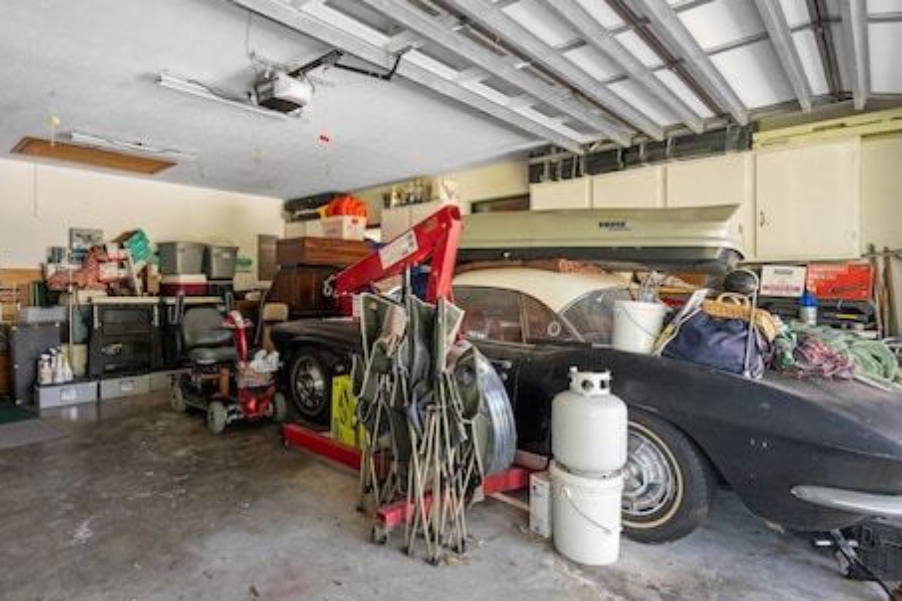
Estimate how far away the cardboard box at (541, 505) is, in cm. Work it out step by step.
Opposite edges: (542, 471), (541, 538)
Real span ≈ 34.2 cm
Span in the image = sqrt((542 - 541)^2 + (538 - 471)^2) = 67 px
Focal length ≈ 520 px
Depth = focal length * real span / span in the image = 520 * 34.2 / 67 = 265.4 cm
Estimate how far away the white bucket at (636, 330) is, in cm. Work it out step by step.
Opposite edges: (612, 327), (663, 327)
Real span ≈ 27.6 cm
Span in the image = 663 - 612 = 51 px
Depth = focal length * real span / span in the image = 520 * 27.6 / 51 = 281.4 cm
